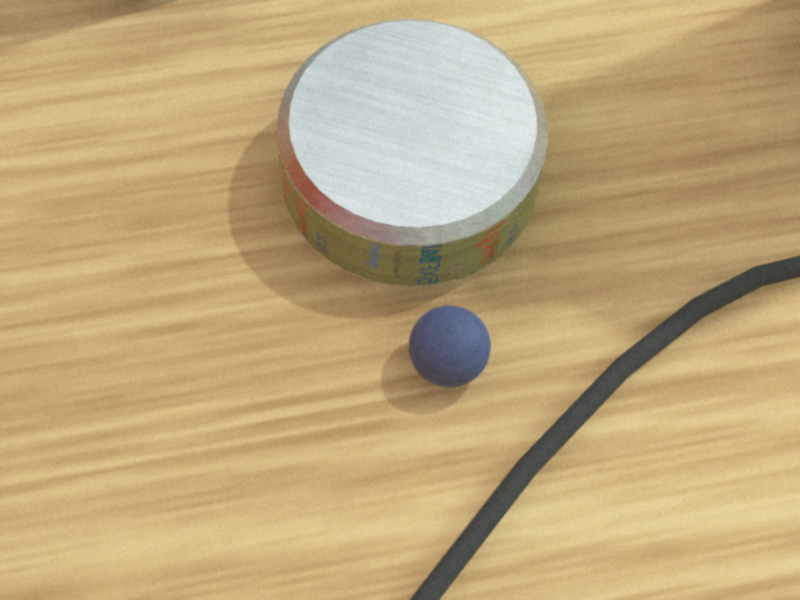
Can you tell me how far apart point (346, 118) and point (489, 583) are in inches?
5.80

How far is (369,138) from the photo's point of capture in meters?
0.417

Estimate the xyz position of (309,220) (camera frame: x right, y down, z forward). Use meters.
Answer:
(-0.028, -0.025, 0.420)

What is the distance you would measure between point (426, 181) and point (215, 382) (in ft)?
0.293

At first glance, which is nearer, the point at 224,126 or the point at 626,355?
the point at 626,355

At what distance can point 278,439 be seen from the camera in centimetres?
40.9

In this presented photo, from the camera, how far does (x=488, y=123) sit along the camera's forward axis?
421 mm

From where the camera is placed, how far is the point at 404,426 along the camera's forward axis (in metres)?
0.412

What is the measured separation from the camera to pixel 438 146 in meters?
0.417

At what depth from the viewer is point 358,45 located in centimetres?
43.3

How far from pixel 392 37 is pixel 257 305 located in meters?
0.096

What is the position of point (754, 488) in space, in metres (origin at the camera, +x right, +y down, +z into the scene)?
(0.106, 0.056, 0.406)

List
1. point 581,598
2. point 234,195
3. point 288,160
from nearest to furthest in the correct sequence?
point 581,598, point 288,160, point 234,195

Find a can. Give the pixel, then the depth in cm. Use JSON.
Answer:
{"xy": [411, 151], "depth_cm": 41.5}

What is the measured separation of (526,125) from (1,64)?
0.185m

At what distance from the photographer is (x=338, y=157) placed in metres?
0.414

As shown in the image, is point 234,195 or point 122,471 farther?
point 234,195

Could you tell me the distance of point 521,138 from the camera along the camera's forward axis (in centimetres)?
41.9
